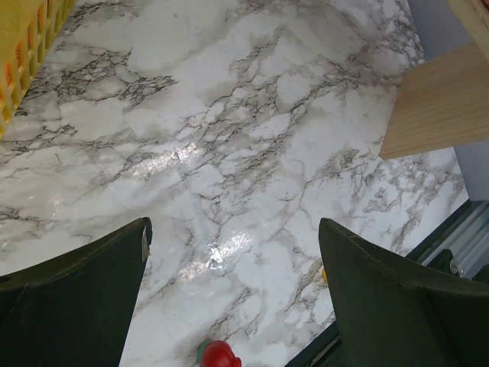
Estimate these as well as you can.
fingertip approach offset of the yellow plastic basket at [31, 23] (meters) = 0.124
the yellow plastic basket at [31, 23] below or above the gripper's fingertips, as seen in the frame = above
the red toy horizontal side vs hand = left
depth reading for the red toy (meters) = 0.295
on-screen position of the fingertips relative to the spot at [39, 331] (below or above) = above
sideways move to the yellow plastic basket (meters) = 0.133 to the left
